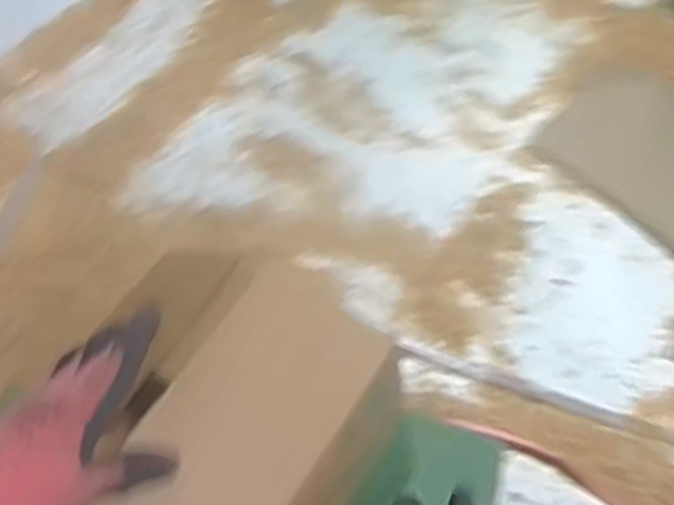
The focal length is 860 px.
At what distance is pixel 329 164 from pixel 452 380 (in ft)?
0.852

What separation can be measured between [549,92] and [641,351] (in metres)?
0.313

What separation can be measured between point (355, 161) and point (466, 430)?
0.982ft

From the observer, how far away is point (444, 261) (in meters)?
0.884

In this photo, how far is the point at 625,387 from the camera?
862 millimetres

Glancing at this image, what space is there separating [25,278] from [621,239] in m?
0.603

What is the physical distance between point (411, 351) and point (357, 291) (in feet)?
0.244

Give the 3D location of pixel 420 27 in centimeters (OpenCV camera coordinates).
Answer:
(9.5, -27.1, 103.4)

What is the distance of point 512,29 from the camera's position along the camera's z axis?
41.55 inches

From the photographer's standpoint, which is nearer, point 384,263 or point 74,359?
point 74,359

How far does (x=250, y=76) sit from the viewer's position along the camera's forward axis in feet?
3.153

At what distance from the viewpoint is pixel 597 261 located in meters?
0.917

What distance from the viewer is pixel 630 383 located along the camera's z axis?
0.863 metres

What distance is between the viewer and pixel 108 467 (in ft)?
1.549

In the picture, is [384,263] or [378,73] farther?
[378,73]

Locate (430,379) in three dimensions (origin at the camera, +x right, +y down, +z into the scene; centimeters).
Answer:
(8.0, 11.5, 81.4)

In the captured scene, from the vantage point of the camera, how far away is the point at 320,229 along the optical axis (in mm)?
878

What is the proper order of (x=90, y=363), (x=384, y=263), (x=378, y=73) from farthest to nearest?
(x=378, y=73) > (x=384, y=263) > (x=90, y=363)

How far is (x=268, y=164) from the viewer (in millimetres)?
910

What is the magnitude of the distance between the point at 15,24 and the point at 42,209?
26.8 cm

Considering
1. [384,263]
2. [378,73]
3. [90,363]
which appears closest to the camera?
[90,363]

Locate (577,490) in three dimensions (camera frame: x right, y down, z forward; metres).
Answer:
(0.204, 0.206, 0.805)

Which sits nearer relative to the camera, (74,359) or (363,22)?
(74,359)
